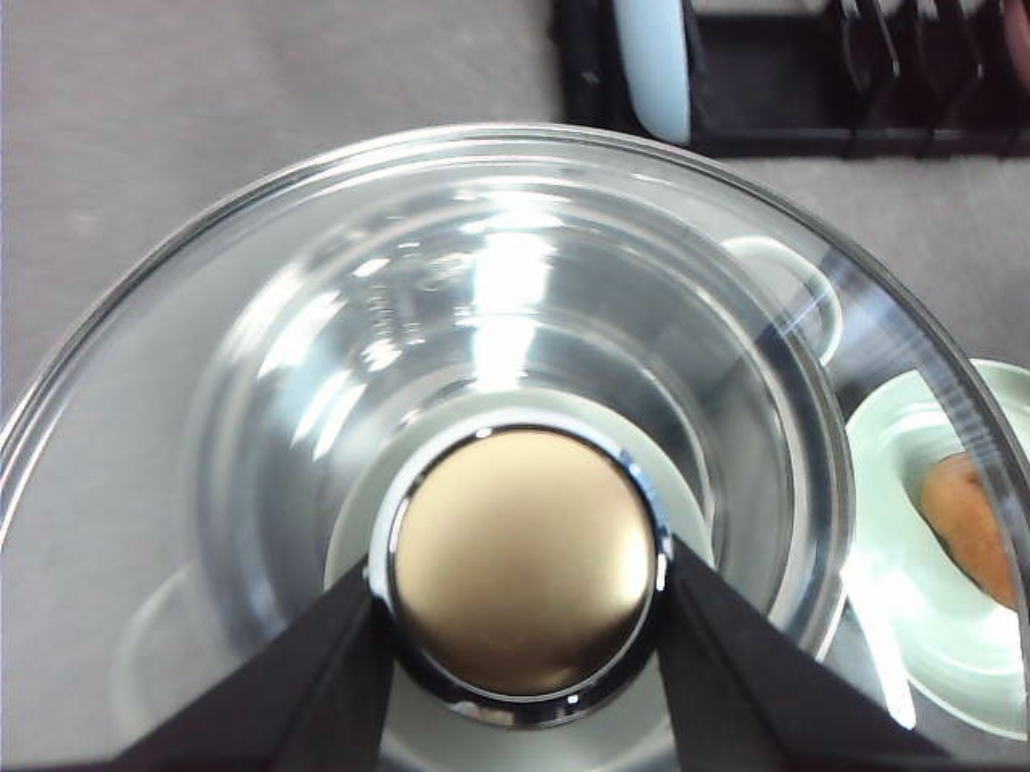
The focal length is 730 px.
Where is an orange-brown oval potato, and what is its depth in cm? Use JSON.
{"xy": [953, 499], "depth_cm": 40.4}
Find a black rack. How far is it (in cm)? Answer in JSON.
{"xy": [853, 81], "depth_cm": 50.0}
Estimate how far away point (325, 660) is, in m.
0.09
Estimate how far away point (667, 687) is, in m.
0.10
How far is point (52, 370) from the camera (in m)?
0.16
